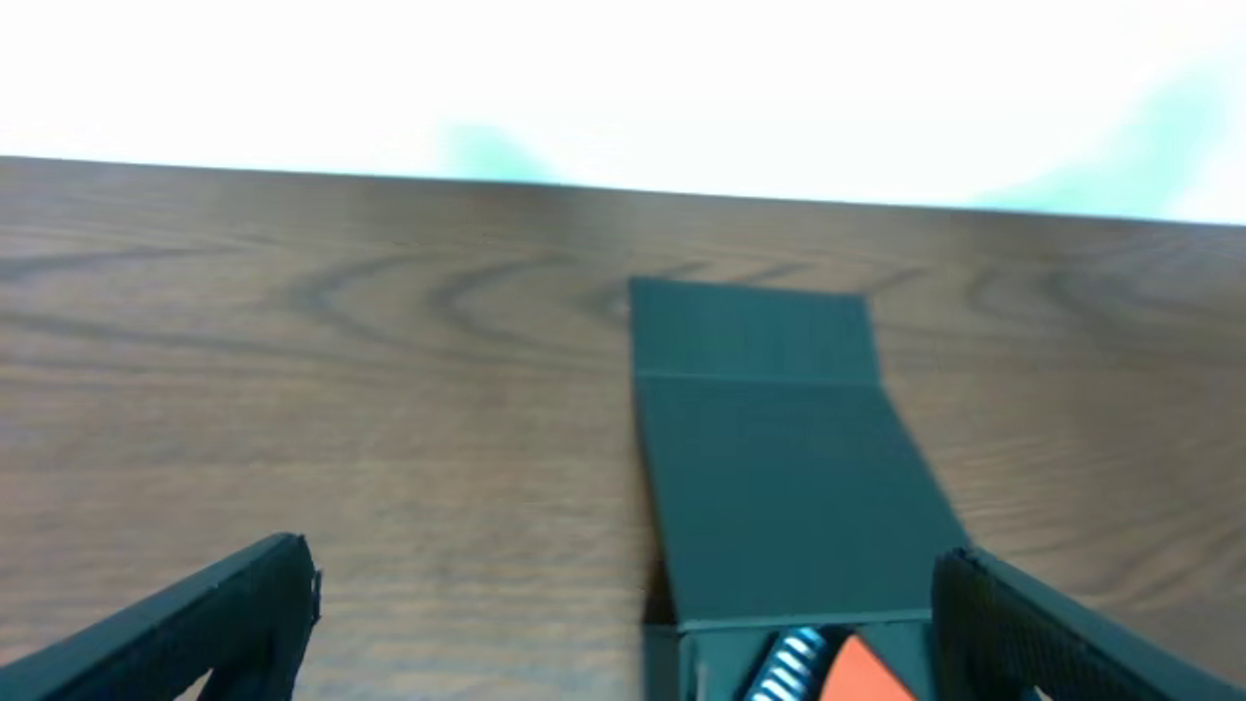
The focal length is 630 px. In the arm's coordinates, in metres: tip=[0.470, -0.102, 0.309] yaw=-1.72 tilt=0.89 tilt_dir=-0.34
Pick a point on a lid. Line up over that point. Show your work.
Lid: at (806, 522)
Where the gripper would land: (499, 614)
Gap right in the picture ≈ 0.174 m
Gap up in the picture ≈ 0.052 m
Picture right, in the arm's axes = (cos(yaw), sin(yaw)) = (cos(-1.72), sin(-1.72)) = (-0.149, -0.989)
Picture up, in the arm's axes = (-sin(yaw), cos(yaw)) = (0.989, -0.149)
Move = gap right × picture right + gap up × picture up = 0.174 × (-0.149, -0.989) + 0.052 × (0.989, -0.149) = (0.026, -0.180) m
New position = tip + move = (0.470, -0.102) + (0.026, -0.180) = (0.496, -0.282) m
Length of the move = √(0.026² + (-0.180)²) = 0.182 m
Lined up already (within 0.02 m)? 0.182 ≥ 0.02, so no
